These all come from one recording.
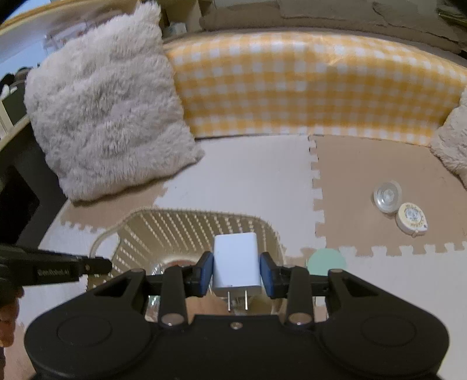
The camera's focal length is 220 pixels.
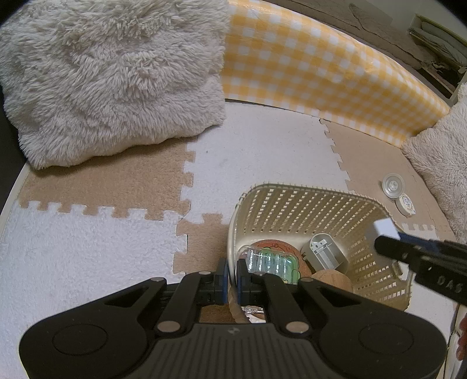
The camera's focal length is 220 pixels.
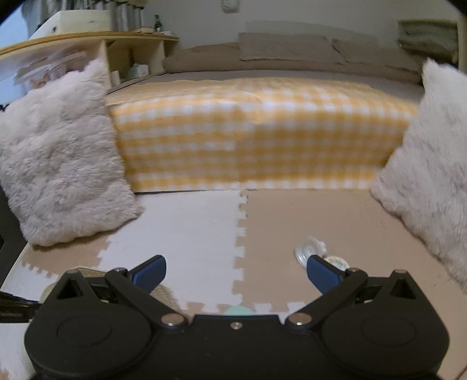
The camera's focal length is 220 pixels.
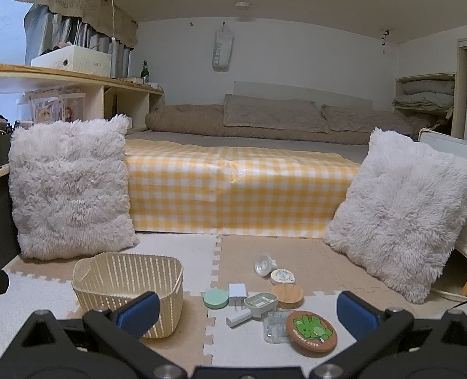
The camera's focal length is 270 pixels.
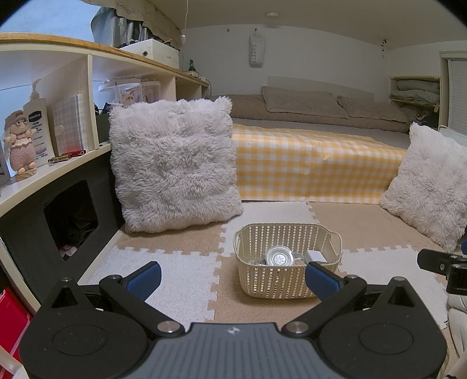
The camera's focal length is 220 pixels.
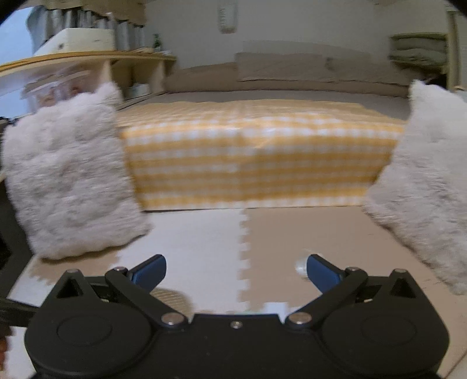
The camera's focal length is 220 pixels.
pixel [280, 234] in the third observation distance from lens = 39.5 cm
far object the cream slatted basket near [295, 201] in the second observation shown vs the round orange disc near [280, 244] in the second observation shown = the round orange disc
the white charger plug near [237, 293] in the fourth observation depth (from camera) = 50.9 cm
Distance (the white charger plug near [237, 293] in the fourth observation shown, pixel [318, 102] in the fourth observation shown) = 198.5 cm
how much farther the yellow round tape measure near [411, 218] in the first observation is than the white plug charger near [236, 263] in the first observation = 11.6 cm
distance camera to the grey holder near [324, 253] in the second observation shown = 25.0 cm
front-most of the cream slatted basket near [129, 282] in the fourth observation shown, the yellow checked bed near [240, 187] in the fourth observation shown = the cream slatted basket
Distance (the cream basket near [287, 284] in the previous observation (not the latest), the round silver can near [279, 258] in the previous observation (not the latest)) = 6.4 cm
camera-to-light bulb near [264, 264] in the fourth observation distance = 61.5 cm
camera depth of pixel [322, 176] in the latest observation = 48.9 cm
